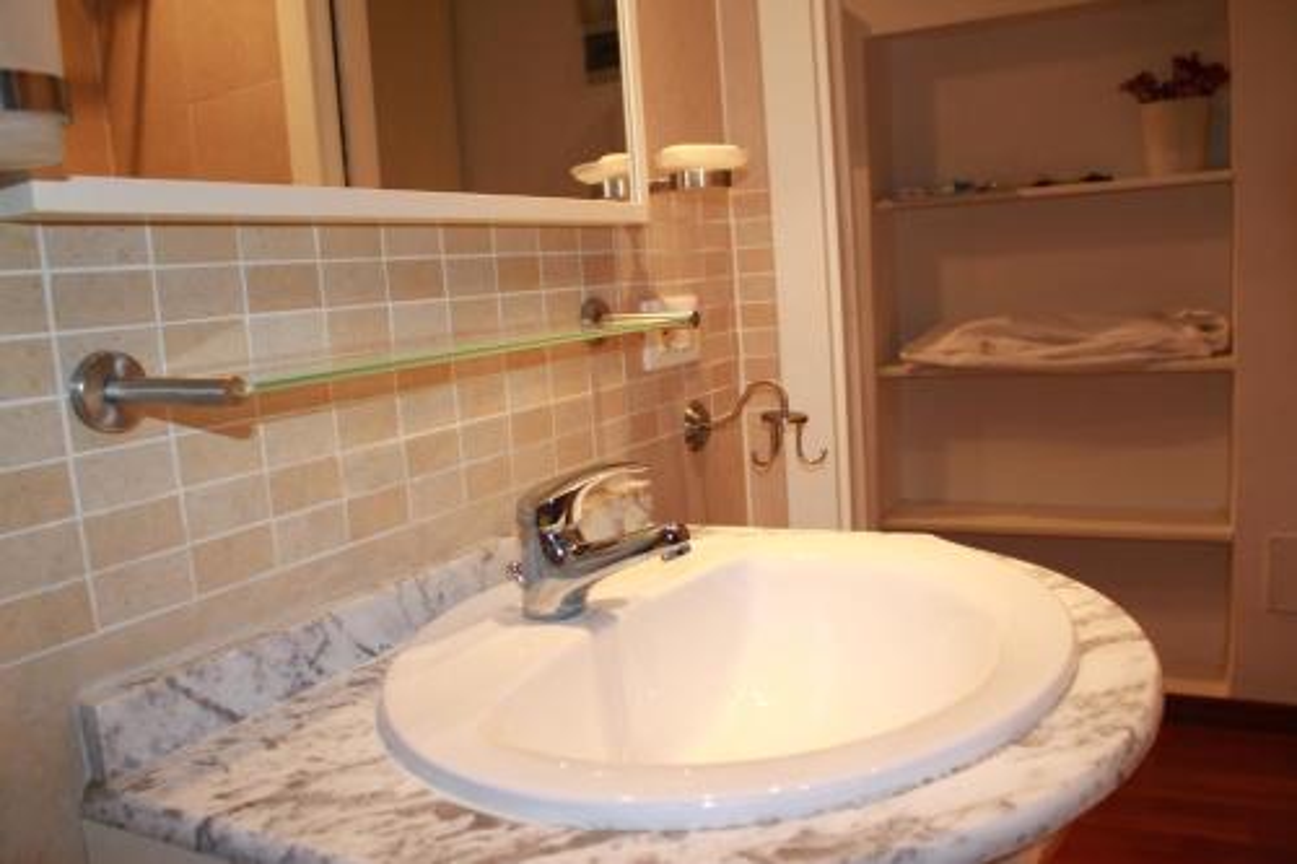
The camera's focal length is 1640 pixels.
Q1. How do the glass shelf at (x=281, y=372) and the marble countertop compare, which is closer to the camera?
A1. It's the marble countertop.

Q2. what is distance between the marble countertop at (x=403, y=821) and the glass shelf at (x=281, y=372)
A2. Around 322 mm, point to point.

